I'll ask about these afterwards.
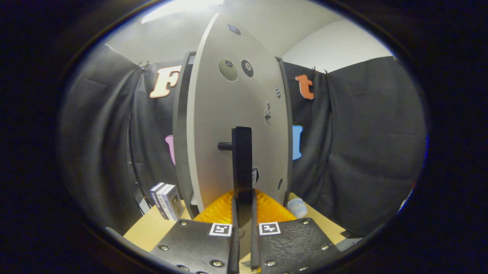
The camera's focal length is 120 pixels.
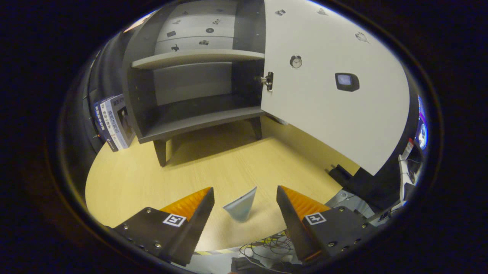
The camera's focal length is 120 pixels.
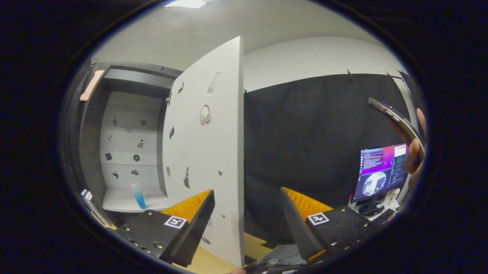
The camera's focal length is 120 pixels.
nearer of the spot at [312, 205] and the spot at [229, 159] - the spot at [312, 205]
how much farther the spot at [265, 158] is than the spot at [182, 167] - 90cm
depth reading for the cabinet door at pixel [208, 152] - 21cm
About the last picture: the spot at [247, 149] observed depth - 132cm
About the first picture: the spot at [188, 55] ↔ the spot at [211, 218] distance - 41cm
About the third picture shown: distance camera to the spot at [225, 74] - 21cm
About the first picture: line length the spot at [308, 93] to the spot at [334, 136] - 58cm
